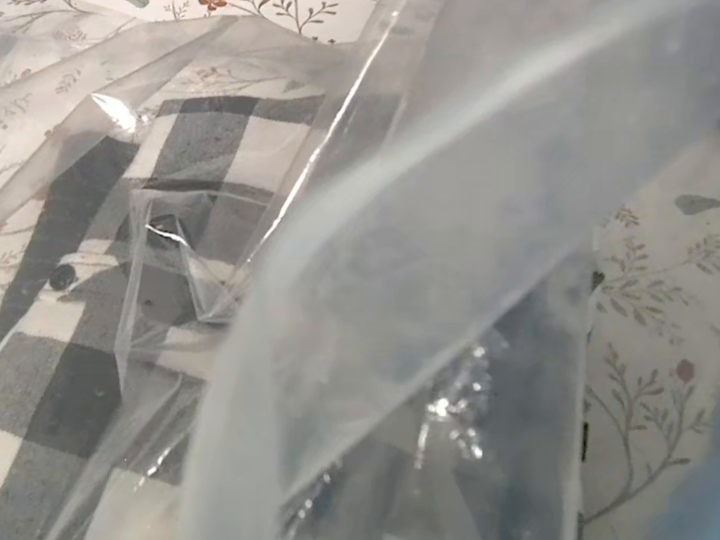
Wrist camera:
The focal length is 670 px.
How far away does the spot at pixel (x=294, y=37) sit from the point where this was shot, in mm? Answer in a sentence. The depth of the spot at pixel (x=294, y=37) is 414 mm.
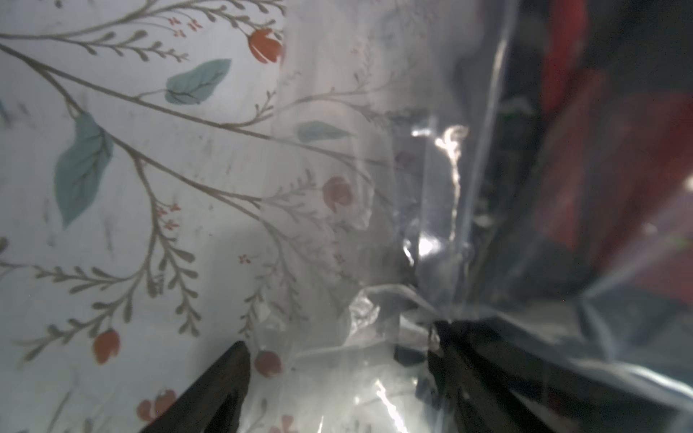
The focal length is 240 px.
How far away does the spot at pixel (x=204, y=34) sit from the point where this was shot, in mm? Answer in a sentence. The depth of the spot at pixel (x=204, y=34) is 109 mm.
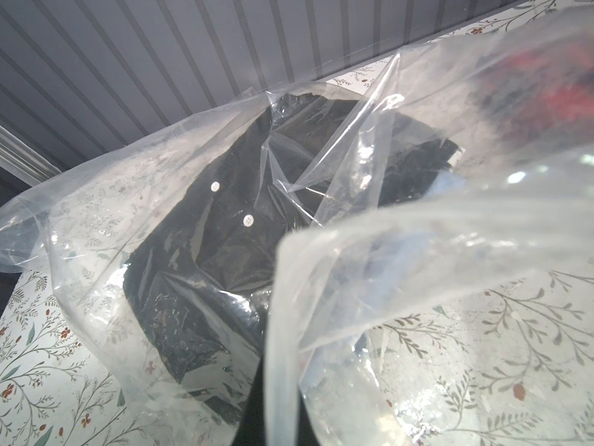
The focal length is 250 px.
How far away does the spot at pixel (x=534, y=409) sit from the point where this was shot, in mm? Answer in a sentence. The depth of the spot at pixel (x=534, y=409) is 204 mm.
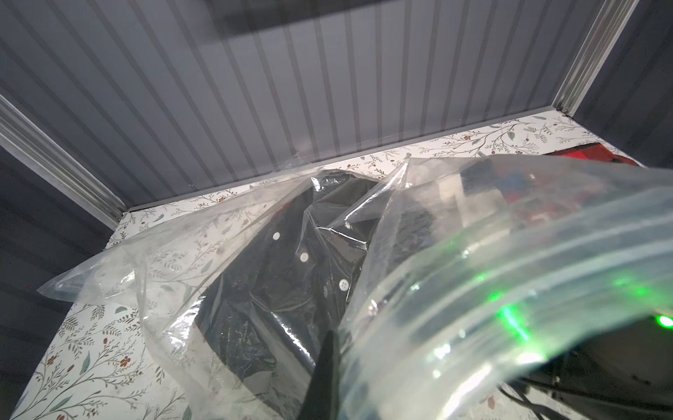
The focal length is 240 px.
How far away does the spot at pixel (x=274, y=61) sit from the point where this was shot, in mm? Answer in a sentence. The depth of the spot at pixel (x=274, y=61) is 443 mm.
